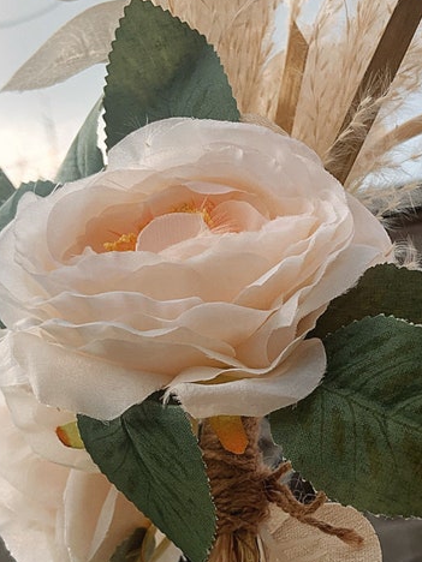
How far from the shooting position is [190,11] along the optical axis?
412mm

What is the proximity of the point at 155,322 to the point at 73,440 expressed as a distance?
0.08m

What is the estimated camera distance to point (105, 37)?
0.47 meters

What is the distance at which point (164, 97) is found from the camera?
383 millimetres

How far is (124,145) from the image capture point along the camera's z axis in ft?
1.14

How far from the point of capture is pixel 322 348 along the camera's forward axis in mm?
319

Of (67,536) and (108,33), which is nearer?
(67,536)

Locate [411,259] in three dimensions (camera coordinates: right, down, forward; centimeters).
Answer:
(8, -1, 40)

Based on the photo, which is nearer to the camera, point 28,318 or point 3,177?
point 28,318

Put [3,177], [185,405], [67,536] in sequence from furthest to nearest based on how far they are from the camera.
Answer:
[3,177] → [67,536] → [185,405]

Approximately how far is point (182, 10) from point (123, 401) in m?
0.18

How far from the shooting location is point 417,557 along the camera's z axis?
1646mm

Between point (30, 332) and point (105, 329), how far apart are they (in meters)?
0.03

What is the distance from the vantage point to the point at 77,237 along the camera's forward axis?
0.34 meters

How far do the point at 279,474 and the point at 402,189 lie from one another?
14 centimetres

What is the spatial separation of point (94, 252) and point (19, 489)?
0.12 metres

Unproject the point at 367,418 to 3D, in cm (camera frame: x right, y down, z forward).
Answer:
(5, 4, 30)

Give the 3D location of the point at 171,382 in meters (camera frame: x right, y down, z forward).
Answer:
(-0.01, 0.03, 0.32)

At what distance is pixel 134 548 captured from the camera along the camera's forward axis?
38 centimetres

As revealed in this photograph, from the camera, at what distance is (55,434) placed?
0.36 metres

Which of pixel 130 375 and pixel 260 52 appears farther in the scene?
pixel 260 52

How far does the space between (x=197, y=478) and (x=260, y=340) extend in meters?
0.05

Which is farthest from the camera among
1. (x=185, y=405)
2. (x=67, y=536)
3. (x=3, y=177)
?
(x=3, y=177)
